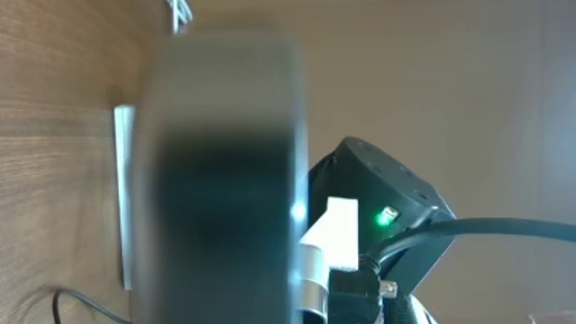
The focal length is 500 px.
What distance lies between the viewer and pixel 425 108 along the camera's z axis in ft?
3.04

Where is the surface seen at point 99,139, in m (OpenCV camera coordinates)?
(-0.182, -0.022, 0.465)

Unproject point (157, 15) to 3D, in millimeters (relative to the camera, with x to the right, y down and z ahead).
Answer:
(-188, -210, 708)

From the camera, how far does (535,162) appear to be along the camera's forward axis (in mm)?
946

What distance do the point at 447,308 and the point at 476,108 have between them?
38.3cm

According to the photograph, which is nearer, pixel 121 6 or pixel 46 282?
pixel 46 282

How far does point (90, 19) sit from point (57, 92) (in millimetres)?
109

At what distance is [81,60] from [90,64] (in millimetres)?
20

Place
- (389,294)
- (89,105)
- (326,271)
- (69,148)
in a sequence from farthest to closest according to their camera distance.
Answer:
(89,105) > (69,148) > (389,294) > (326,271)

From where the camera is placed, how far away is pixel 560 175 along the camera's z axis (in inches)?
37.43

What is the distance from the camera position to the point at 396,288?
0.25 metres

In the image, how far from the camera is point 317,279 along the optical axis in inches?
5.48

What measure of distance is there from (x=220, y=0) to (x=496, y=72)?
0.51 metres

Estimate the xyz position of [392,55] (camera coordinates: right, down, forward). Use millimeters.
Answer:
(184, -190, 913)

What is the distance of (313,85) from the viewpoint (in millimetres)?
911

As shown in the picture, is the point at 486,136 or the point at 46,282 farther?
the point at 486,136

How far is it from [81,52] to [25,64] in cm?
10.5

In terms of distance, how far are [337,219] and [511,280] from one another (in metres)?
0.93

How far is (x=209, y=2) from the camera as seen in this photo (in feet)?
2.90

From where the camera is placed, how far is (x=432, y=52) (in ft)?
3.01

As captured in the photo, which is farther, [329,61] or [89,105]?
[329,61]

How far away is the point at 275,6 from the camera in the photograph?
89.3 cm

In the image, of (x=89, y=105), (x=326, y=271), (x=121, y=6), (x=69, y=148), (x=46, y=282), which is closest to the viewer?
(x=326, y=271)
